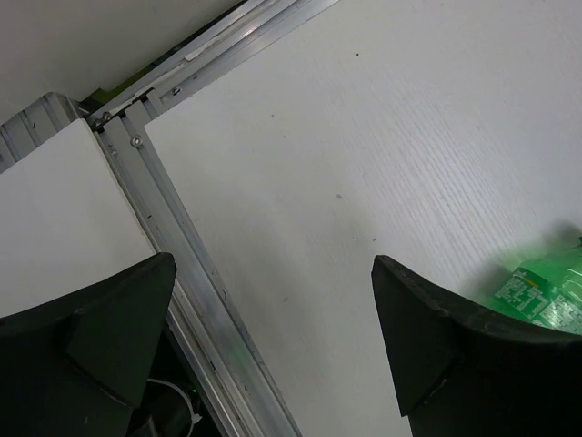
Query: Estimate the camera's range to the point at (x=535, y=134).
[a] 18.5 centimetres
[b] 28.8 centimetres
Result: b
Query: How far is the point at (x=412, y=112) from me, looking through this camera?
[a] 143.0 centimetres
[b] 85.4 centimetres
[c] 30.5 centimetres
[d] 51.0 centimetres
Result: c
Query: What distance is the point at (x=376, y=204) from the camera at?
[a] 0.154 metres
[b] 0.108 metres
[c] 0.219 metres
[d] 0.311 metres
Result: d
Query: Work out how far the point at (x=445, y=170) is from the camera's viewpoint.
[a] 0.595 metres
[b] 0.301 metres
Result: b
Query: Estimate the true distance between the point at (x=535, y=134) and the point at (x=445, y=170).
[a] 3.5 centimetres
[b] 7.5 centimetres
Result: b
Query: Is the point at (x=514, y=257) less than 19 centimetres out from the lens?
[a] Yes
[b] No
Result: b
